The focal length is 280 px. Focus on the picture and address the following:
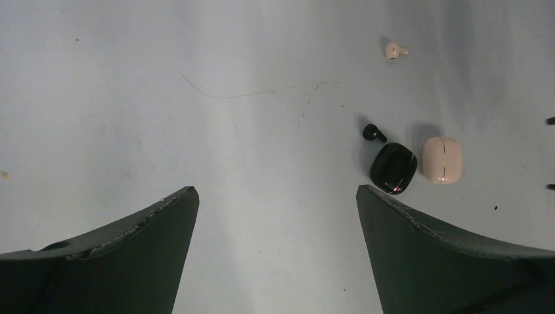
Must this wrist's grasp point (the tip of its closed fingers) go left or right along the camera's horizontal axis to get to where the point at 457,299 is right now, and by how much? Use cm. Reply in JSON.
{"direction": "right", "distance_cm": 4.4}

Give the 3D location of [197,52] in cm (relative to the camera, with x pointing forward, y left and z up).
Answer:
(27.7, 8.1, 10.3)

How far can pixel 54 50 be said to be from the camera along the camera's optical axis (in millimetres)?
249

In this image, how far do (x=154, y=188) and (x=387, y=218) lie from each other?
22.1cm

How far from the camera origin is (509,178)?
36.0 cm

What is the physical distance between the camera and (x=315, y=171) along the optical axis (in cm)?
30.0

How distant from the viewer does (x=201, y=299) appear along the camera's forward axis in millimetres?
269

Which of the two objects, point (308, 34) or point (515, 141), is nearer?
point (308, 34)

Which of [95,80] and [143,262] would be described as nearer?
[143,262]

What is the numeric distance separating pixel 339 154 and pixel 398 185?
6.9 centimetres

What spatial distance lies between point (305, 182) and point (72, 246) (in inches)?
9.44

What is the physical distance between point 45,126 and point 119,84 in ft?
0.235

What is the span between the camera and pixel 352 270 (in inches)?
12.03

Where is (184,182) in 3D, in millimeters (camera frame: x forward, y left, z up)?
(269, 91, -24)

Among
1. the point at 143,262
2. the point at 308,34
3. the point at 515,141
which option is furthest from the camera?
the point at 515,141

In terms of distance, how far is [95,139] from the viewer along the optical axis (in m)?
0.253

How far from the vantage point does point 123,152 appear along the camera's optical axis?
258 millimetres

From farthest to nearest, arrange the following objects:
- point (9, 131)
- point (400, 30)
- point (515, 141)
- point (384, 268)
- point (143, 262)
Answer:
point (515, 141) → point (400, 30) → point (9, 131) → point (384, 268) → point (143, 262)

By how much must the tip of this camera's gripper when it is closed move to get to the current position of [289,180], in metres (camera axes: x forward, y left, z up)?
(0.144, -0.012, -0.005)

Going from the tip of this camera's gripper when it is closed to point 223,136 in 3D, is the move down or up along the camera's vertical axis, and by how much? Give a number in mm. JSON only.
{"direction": "up", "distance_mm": 40}

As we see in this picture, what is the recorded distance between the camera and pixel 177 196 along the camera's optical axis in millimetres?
125

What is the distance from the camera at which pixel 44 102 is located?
0.805 ft

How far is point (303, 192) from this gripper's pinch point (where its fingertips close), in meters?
0.150

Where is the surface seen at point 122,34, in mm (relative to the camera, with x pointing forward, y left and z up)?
(262, 148, 115)

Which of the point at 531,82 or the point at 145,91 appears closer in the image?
the point at 145,91

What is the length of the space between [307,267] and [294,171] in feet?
0.334

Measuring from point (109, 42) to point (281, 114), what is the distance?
175 millimetres
